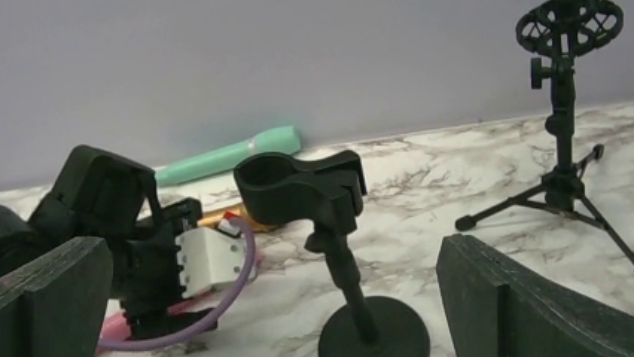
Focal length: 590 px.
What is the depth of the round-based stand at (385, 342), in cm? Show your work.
True size ~ 10.9 cm
Endpoints: (319, 346), (429, 340)
Apparent size = sqrt((429 - 319)**2 + (346 - 340)**2) = 110 px
Depth = focal length * true size / apparent size = 590 * 10.9 / 110 = 58.5 cm
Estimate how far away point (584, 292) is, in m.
0.555
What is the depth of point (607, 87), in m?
0.736
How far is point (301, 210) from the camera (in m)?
0.442
